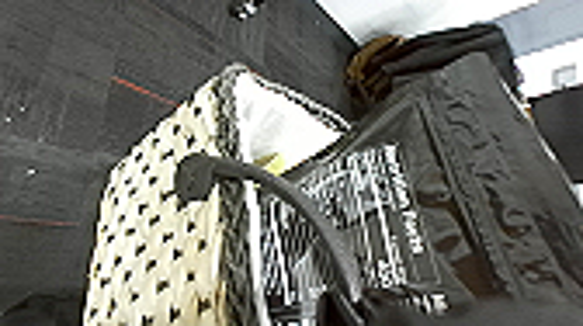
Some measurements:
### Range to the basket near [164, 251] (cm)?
The camera is 20.1 cm from the basket near [164, 251].

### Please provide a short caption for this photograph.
A black package with white printing rests against a cream and black woven basket above a dark carpet.

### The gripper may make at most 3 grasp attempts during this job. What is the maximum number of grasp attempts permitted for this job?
3 attempts

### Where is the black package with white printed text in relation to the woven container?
The black package is next to the woven container, partly overlapping its opening.

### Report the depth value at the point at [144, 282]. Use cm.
It's 20.3 cm away.

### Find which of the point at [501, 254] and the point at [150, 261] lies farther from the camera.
The point at [150, 261] lies farther out.

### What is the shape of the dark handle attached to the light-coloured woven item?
A curved arch

